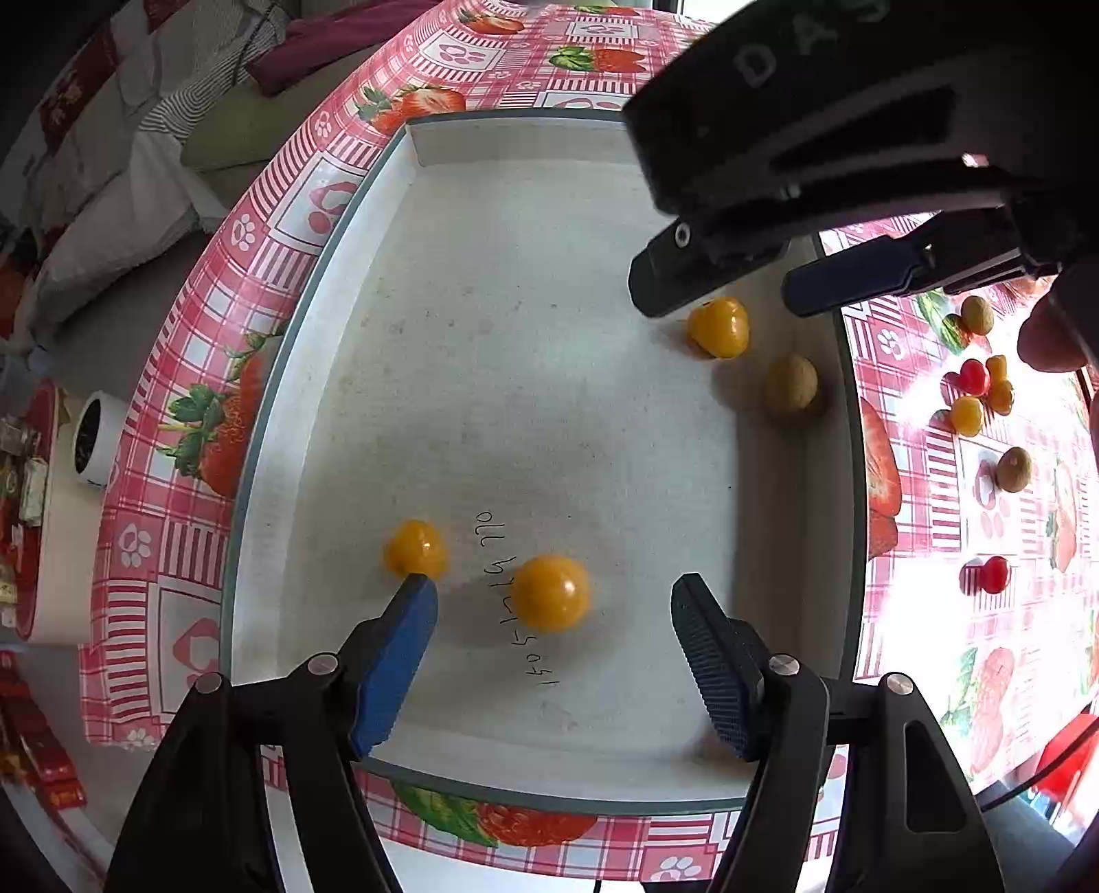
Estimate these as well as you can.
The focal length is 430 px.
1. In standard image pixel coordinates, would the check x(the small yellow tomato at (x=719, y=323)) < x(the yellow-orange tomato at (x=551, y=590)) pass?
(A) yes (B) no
(B) no
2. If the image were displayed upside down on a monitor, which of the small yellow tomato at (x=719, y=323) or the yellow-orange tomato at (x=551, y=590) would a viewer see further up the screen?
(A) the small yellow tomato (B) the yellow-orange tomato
(B) the yellow-orange tomato
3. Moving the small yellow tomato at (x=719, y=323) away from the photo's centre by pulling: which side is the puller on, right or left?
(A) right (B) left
(A) right
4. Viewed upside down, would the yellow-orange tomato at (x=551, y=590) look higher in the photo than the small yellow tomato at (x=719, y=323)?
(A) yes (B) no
(A) yes
